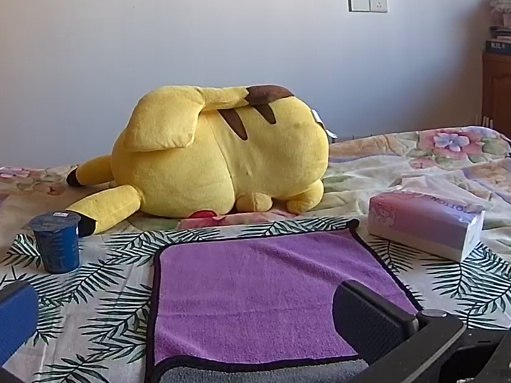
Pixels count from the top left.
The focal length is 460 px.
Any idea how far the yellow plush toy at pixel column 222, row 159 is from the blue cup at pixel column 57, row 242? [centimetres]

Straight line: 31.7 cm.

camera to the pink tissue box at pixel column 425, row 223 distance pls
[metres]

It's 0.526 m away.

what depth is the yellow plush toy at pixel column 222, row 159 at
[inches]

Estimated at 29.3 in.

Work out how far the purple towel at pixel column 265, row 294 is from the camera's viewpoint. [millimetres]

It's 475 mm away.

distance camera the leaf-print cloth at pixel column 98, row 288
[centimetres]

Close to 51.6 cm.

